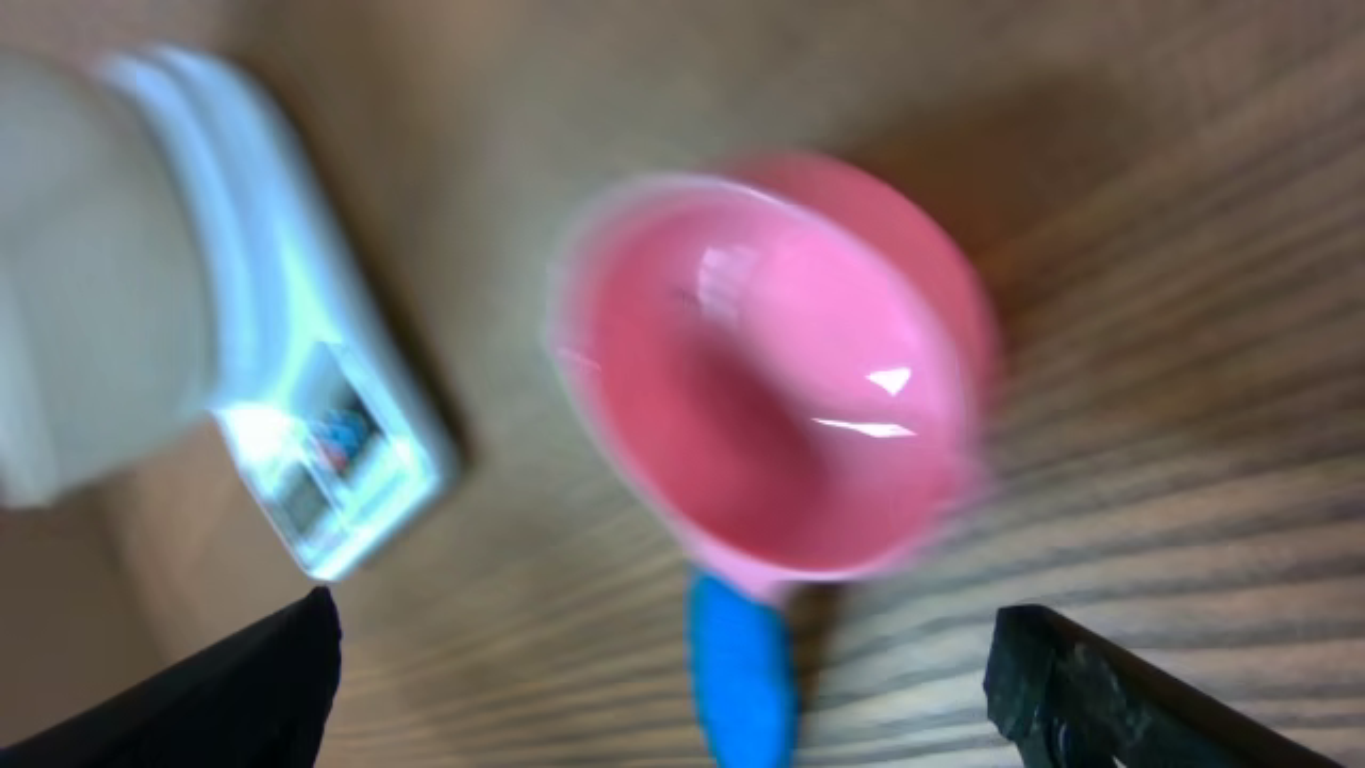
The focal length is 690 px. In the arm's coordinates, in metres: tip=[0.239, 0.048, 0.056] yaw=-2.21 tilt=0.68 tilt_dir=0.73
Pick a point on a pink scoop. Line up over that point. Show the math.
Pink scoop: pixel (775, 348)
Spot straight below the gripper: (813, 526)
Error right in the picture ≈ -0.017 m
Error up in the picture ≈ 0.027 m
Picture right, in the arm's axes = (cos(yaw), sin(yaw)) = (cos(-2.21), sin(-2.21)) = (-0.597, -0.803)
Picture up, in the arm's axes = (-sin(yaw), cos(yaw)) = (0.803, -0.597)
Move = error right * picture right + error up * picture up = -0.017 * (-0.597, -0.803) + 0.027 * (0.803, -0.597) = (0.032, -0.002) m
Goal = tip + move = (0.239, 0.048) + (0.032, -0.002) = (0.271, 0.046) m
Length of the move = sqrt(0.032^2 + (-0.002)^2) = 0.032 m
Lined up already (within 0.02 m)? 0.032 >= 0.02, so no
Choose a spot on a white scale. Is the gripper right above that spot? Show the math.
White scale: pixel (338, 440)
Spot straight below the gripper: (813, 526)
Error right in the picture ≈ -0.203 m
Error up in the picture ≈ -0.037 m (measured parallel to the ground, though from here the point appears above the landing spot)
Picture right, in the arm's axes = (cos(yaw), sin(yaw)) = (cos(-2.21), sin(-2.21)) = (-0.597, -0.803)
Picture up, in the arm's axes = (-sin(yaw), cos(yaw)) = (0.803, -0.597)
Move = error right * picture right + error up * picture up = -0.203 * (-0.597, -0.803) + (-0.037) * (0.803, -0.597) = (0.091, 0.185) m
Goal = tip + move = (0.239, 0.048) + (0.091, 0.185) = (0.330, 0.233) m
Length of the move = sqrt(0.091^2 + 0.185^2) = 0.206 m
Lined up (within 0.02 m)? 0.206 >= 0.02, so no
